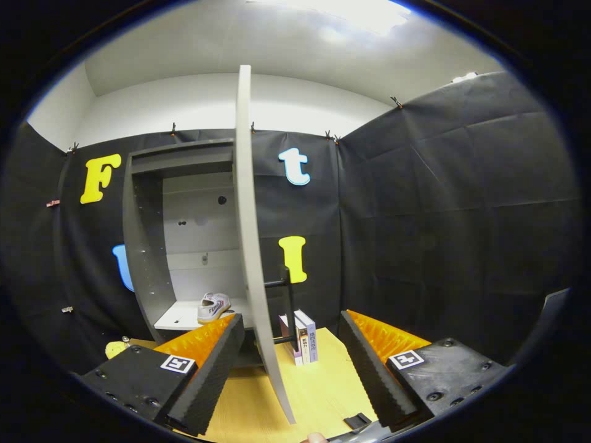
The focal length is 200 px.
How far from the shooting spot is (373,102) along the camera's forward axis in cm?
162.0

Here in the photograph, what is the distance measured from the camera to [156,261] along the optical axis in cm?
59.0

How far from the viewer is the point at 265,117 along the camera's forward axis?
120.9cm

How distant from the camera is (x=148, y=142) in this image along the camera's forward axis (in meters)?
0.847

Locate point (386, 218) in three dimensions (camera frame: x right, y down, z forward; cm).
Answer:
(44.9, -2.3, 92.9)

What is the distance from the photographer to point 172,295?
2.176 feet

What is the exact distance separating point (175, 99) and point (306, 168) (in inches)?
44.45

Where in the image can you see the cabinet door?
(253, 246)

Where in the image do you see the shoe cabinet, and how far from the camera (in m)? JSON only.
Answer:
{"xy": [148, 246], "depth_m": 0.550}

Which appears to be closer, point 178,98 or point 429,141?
point 429,141

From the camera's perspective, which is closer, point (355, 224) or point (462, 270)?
point (462, 270)

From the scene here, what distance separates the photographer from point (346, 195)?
47.93 inches

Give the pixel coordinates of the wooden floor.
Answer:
[317,394]

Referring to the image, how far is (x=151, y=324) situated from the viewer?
0.417m

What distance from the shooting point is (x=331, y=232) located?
1183 mm

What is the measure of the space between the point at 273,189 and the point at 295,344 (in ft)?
2.951

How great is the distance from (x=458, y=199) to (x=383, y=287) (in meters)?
0.621

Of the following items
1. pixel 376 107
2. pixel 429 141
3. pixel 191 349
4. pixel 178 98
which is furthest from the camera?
pixel 376 107

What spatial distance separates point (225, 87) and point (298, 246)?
1.433 meters

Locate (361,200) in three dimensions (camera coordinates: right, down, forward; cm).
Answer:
(37.3, -14.1, 110.2)
